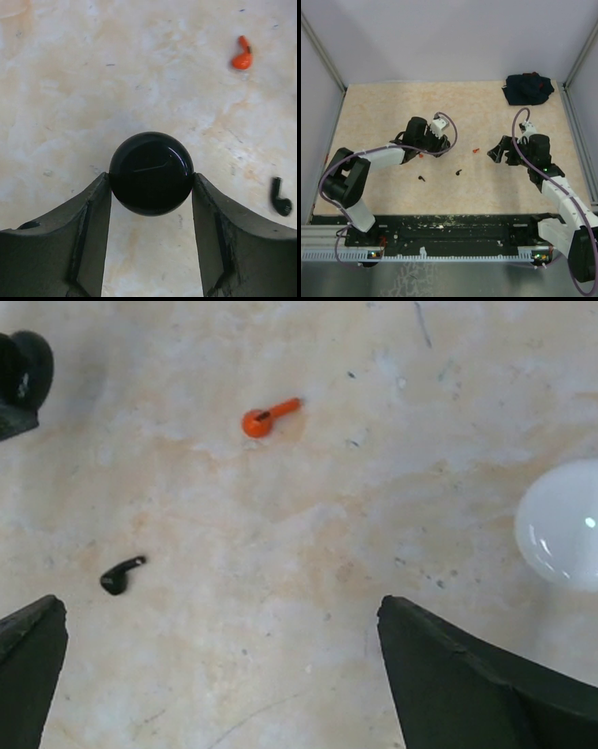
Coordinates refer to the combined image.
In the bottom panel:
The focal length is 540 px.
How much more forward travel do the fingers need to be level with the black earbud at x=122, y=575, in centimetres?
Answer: 10.9 cm
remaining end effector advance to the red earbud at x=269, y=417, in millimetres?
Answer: 139 mm
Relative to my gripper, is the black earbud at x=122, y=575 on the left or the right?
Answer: Left
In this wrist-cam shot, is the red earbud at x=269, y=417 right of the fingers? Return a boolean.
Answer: True
